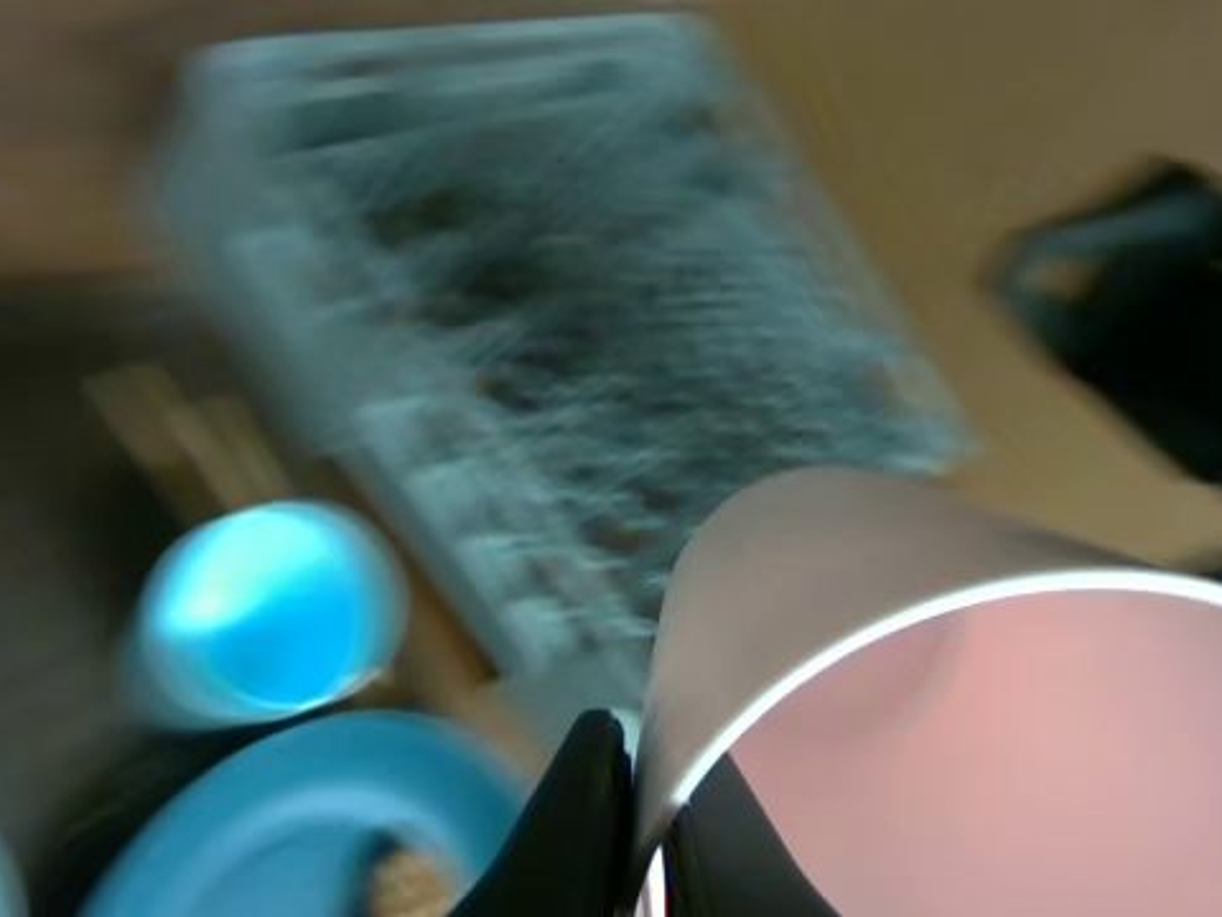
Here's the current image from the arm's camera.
How far is the small light-blue cup from me, looking through this camera? Tell me briefly.
=> 0.311 m or so.
Teleop here, how wide is the small light-blue cup so I can set the jaws? Tell me briefly.
=> It's about 0.077 m across.
Guess the length of the small light-blue cup. Tell me briefly.
=> Looks like 0.125 m.
